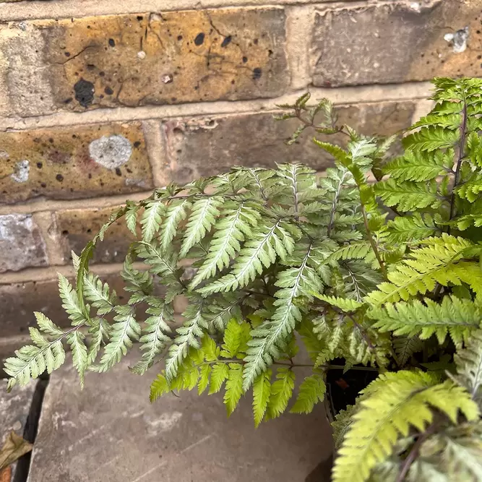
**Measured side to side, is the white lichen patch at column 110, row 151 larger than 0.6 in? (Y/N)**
Y

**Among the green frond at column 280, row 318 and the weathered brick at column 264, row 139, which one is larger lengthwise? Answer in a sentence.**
bigger is the weathered brick

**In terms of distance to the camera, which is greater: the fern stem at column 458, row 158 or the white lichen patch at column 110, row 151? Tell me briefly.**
Looks like the white lichen patch.

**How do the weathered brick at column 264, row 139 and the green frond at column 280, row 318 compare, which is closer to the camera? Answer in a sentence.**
I'd say the green frond.

